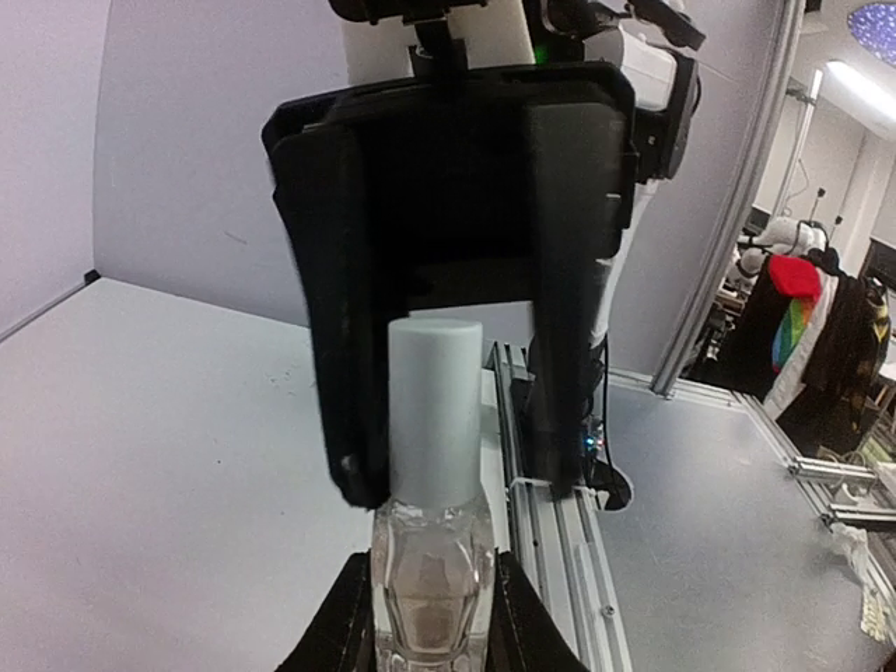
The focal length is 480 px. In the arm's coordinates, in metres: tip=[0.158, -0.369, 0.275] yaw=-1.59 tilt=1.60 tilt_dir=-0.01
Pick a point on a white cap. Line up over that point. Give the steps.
White cap: at (434, 353)
Spot straight below the gripper: (437, 568)
Offset right in the image ≈ -0.011 m
Offset up in the image ≈ 0.000 m
Image right, in the arm's axes = (cos(yaw), sin(yaw)) = (cos(-1.59), sin(-1.59)) = (-0.019, -1.000)
Image up, in the arm's axes = (-sin(yaw), cos(yaw)) = (1.000, -0.019)
Move = offset right × image right + offset up × image up = -0.011 × (-0.019, -1.000) + 0.000 × (1.000, -0.019) = (0.000, 0.011) m
New position = tip + move = (0.158, -0.369) + (0.000, 0.011) = (0.158, -0.358) m
Distance to move = √(0.000² + 0.011²) = 0.011 m
Lined up already (within 0.02 m)? 0.011 < 0.02, so yes
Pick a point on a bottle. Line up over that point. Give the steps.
Bottle: at (434, 535)
Spot straight below the gripper: (437, 568)
Offset right in the image ≈ -0.005 m
Offset up in the image ≈ -0.012 m, ignoring height (the point only appears above the landing spot because of the viewpoint)
Image right, in the arm's axes = (cos(yaw), sin(yaw)) = (cos(-1.59), sin(-1.59)) = (-0.019, -1.000)
Image up, in the arm's axes = (-sin(yaw), cos(yaw)) = (1.000, -0.019)
Move = offset right × image right + offset up × image up = -0.005 × (-0.019, -1.000) + (-0.012) × (1.000, -0.019) = (-0.012, 0.005) m
New position = tip + move = (0.158, -0.369) + (-0.012, 0.005) = (0.146, -0.364) m
Distance to move = √((-0.012)² + 0.005²) = 0.013 m
Lined up already (within 0.02 m)? 0.013 < 0.02, so yes
